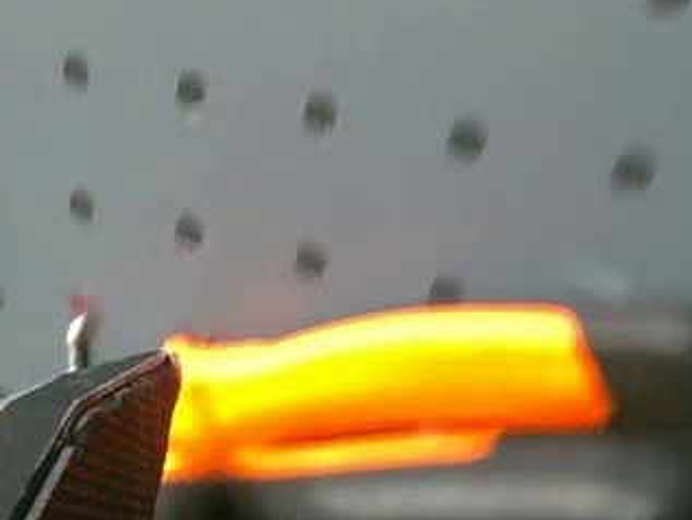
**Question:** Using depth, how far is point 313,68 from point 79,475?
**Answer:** About 7.2 centimeters

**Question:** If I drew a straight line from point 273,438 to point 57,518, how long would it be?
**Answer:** About 5.3 centimeters

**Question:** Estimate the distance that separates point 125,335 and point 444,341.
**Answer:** About 6.7 centimeters

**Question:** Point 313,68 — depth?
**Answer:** About 12.6 centimeters

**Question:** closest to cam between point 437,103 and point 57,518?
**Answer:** Point 57,518

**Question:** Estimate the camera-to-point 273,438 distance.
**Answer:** About 11.9 centimeters

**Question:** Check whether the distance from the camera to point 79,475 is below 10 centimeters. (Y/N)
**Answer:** Y

